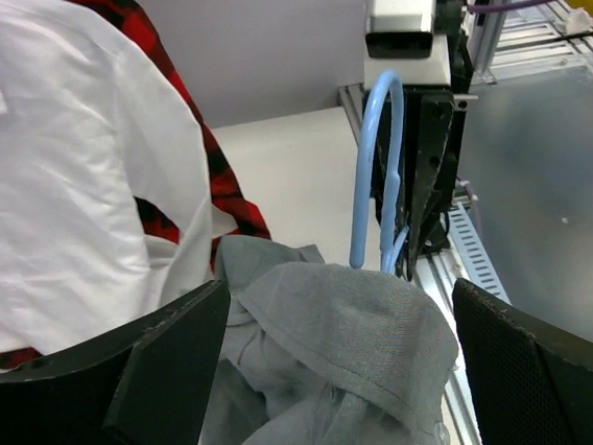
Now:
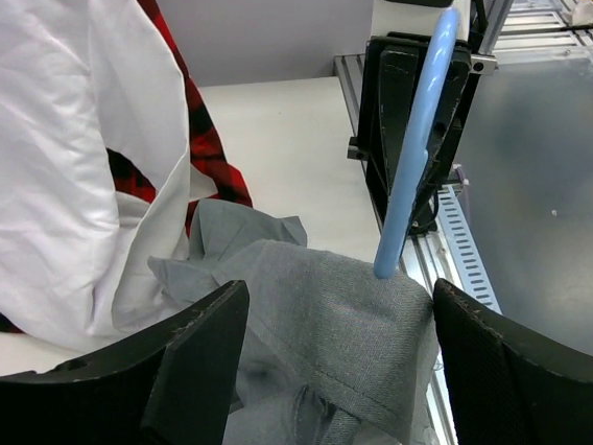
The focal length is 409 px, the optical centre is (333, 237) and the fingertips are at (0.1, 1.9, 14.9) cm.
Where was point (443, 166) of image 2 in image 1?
[445, 194]
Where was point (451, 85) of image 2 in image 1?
[439, 122]
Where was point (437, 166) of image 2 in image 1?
[439, 195]
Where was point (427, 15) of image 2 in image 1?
[410, 65]
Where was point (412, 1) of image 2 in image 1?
[396, 56]
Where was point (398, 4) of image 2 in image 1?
[384, 60]
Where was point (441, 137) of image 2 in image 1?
[435, 169]
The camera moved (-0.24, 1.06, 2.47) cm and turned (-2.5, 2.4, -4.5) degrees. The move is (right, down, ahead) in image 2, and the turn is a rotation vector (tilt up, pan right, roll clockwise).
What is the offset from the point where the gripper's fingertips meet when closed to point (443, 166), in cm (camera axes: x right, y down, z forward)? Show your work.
In image 1: (445, 194)
Lens distortion: small
With the camera's turn undone = (445, 194) rotated by (2.5, -2.4, 4.5) degrees = (431, 185)
Shift in y = 185 − 166 = 19 px
Pixels from centre = 185 − 237 = -52 px
Depth = (focal length × move down − pixels from centre × move ahead) ÷ shift = (409 × 1.06 − (-52) × 2.47) ÷ 19 = (433.54 − (-128.44)) ÷ 19 = 561.98 ÷ 19 = 29.6 cm
Right of the camera = (x − centre x) × depth ÷ focal length = (443 − 333) × 29.6 ÷ 409 = 8.0 cm
Down from the camera = (y − centre y) × depth ÷ focal length = (166 − 237) × 29.6 ÷ 409 = -5.1 cm
Offset = (right, down, depth) − fingertips = (8.0, -5.1, 29.6) − (0.1, 1.9, 14.9) = (7.9, -7.0, 14.7) cm
Would the fingertips close on that exact spot? no
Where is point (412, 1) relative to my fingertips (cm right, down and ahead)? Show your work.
In image 1: (396, 56)
Lens distortion: small
With the camera's turn undone = (396, 56) rotated by (2.5, -2.4, 4.5) degrees = (395, 40)
Shift in y = 40 − 1 = 39 px
Pixels from centre = 40 − 237 = -197 px
Depth = (focal length × move down − pixels from centre × move ahead) ÷ shift = (409 × 1.06 − (-197) × 2.47) ÷ 39 = (433.54 − (-486.59)) ÷ 39 = 920.13 ÷ 39 = 23.6 cm
Right of the camera ≈ 4.7 cm
Down from the camera ≈ -13.8 cm
Offset = (right, down, depth) − fingertips = (4.7, -13.8, 23.6) − (0.1, 1.9, 14.9) = (4.6, -15.7, 8.7) cm
Would the fingertips close on that exact spot? no
